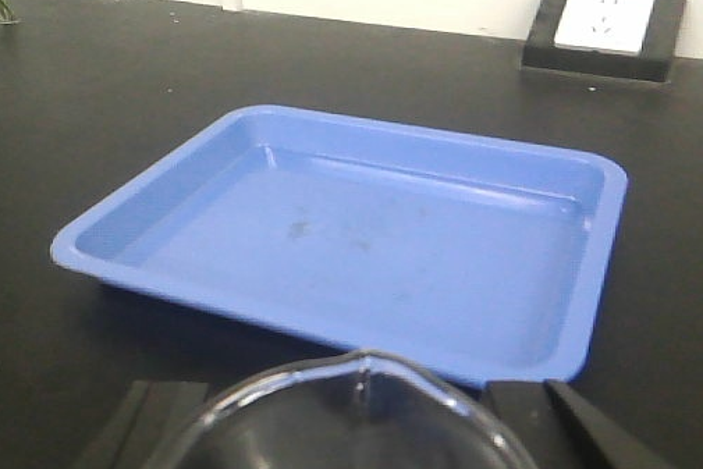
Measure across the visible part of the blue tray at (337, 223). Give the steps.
Real size ≈ 32.0 cm
Endpoints: (138, 176), (600, 286)
Size in pixels = √((600 − 138)² + (286 − 176)²) = 475 px
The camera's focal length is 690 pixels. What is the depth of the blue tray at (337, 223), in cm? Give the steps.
Depth = focal length × real size ÷ size in pixels = 690 × 32.0 ÷ 475 = 46.5 cm
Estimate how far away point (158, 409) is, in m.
0.103
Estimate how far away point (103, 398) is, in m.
0.360
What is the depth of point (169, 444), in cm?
9.6
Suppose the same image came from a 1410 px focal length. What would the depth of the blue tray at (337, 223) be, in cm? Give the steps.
Depth = focal length × real size ÷ size in pixels = 1410 × 32.0 ÷ 475 = 95.0 cm
